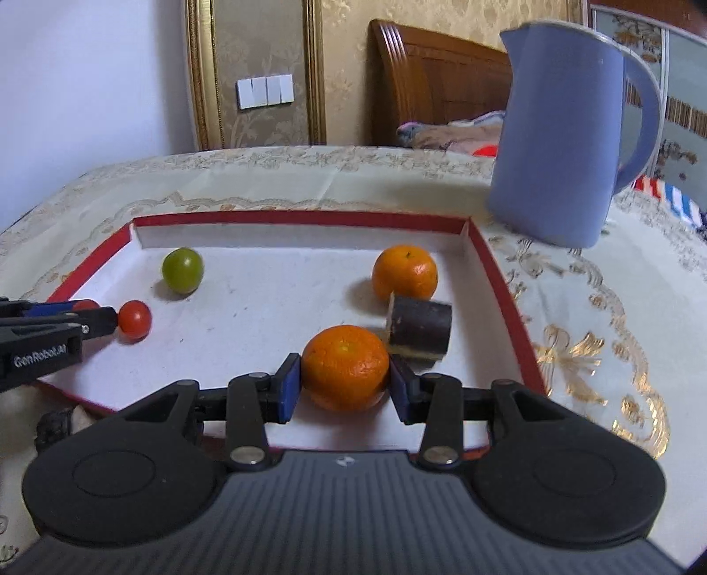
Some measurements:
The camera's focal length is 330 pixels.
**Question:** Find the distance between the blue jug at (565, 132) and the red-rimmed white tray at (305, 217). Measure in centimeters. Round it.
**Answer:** About 26 centimeters apart.

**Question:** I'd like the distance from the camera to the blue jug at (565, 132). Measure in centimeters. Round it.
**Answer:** Close to 24 centimeters.

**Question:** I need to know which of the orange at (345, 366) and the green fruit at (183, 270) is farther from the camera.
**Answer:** It would be the green fruit.

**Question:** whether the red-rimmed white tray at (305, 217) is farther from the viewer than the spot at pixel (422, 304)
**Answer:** yes

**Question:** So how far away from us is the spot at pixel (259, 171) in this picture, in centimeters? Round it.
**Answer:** About 46 centimeters.

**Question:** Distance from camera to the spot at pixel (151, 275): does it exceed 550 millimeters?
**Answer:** no

